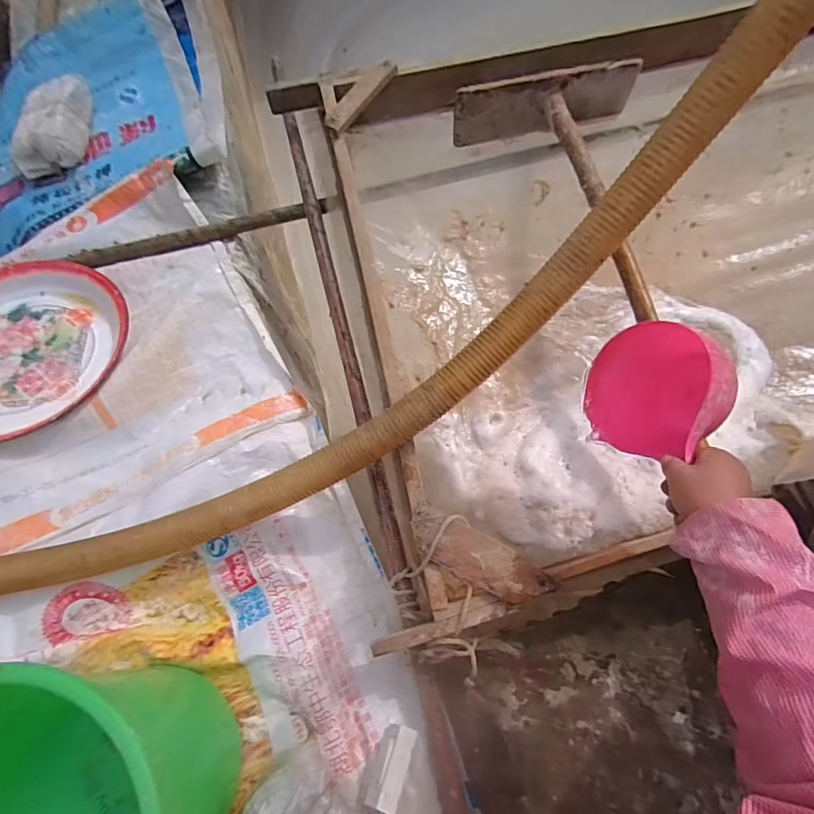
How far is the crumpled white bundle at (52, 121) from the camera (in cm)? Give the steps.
Edges: (52, 79), (52, 176)
True span ≈ 19.8 cm
Span in the image = 176 − 79 = 97 px
Focal length ≈ 450 px
Depth = focal length × true span / span in the image = 450 × 19.8 / 97 = 91.9 cm
